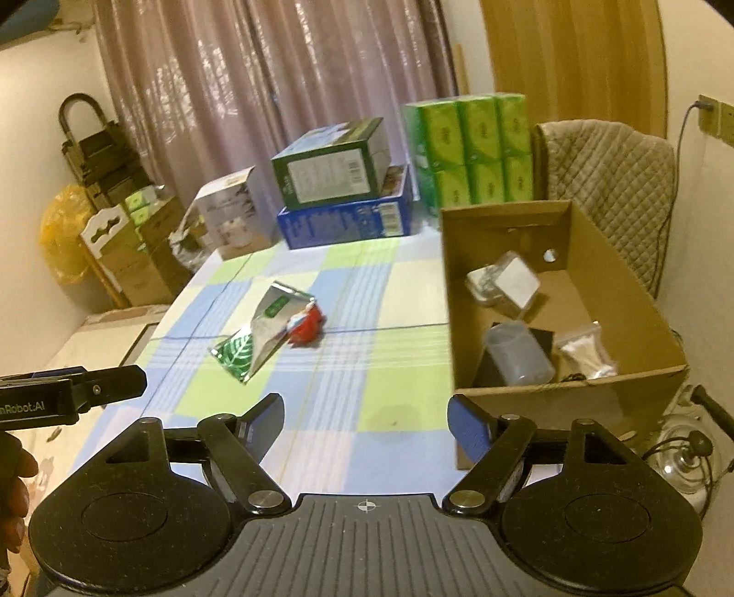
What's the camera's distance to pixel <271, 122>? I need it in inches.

Approx. 57.0 inches

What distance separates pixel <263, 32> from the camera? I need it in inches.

Approx. 44.7 inches

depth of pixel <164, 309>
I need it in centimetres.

Approx. 127.8 centimetres

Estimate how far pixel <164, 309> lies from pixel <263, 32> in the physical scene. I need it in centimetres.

Approx. 134.4 centimetres

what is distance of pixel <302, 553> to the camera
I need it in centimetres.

Approx. 4.4 centimetres

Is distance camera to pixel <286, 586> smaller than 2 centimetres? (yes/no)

No

